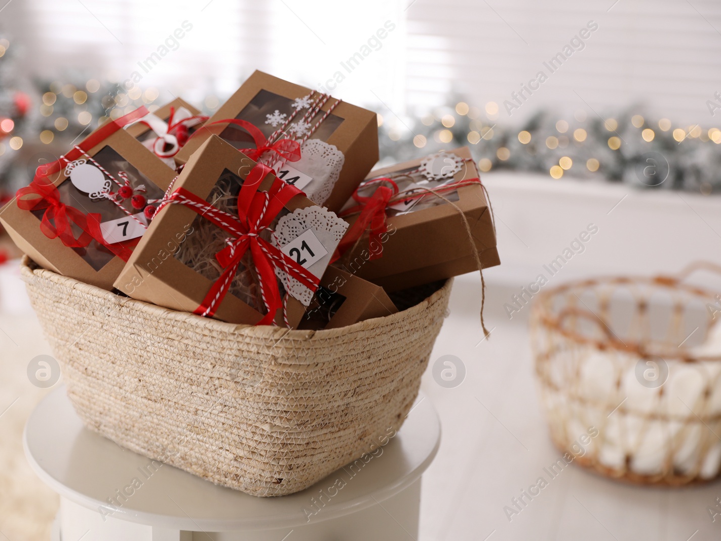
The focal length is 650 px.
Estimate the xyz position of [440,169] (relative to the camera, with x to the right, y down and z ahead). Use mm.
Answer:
(110, -140, 899)

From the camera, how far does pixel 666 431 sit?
1.63 metres

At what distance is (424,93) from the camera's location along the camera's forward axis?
3.01 meters

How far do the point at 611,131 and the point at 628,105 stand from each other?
137 mm

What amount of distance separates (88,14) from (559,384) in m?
2.92

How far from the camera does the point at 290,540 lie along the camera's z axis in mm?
756

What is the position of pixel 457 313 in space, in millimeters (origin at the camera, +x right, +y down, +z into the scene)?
(409, 181, 2725)

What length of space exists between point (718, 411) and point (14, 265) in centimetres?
245

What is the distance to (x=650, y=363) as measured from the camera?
5.80 feet

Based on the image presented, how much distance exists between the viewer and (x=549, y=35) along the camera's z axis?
286 cm

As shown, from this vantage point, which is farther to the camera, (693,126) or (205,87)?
(205,87)

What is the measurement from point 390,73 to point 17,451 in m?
2.19

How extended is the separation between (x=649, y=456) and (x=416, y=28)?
2112mm

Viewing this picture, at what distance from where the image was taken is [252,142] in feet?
2.74

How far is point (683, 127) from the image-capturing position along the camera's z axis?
275 centimetres

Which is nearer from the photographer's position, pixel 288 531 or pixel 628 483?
pixel 288 531

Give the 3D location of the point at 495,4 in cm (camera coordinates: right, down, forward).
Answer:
(60, -118, 289)

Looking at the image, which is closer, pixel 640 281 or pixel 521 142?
pixel 640 281

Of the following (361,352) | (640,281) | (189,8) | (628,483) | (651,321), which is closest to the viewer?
(361,352)

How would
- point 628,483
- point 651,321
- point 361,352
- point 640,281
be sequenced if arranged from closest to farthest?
point 361,352 < point 628,483 < point 640,281 < point 651,321

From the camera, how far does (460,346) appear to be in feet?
8.01

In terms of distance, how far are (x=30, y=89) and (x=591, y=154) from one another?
2.89 m

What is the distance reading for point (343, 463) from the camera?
0.78 m
